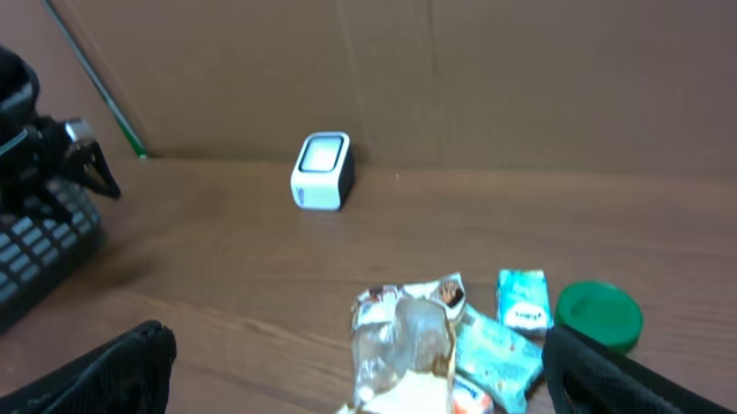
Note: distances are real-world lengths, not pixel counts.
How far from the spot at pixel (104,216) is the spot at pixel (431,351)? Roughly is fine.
approximately 30 inches
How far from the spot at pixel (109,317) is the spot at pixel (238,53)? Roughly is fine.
approximately 20 inches
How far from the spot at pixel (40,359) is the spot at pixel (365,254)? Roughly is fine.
approximately 19 inches
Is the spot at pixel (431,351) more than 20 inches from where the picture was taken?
no
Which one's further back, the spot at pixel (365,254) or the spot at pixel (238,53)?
the spot at pixel (238,53)
